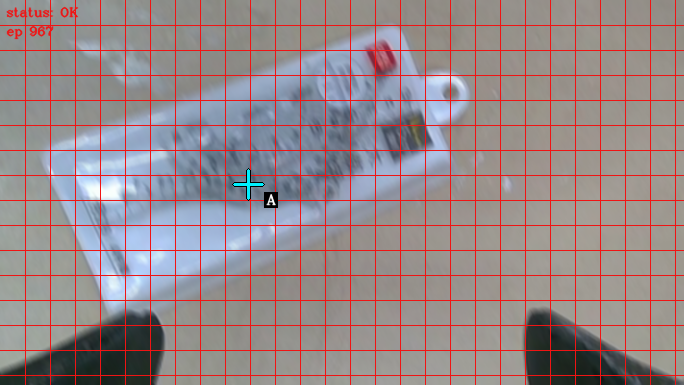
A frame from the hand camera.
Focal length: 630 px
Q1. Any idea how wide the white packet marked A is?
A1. 82 millimeters

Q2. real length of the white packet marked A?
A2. 193 millimeters

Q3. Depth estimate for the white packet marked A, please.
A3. 287 millimeters

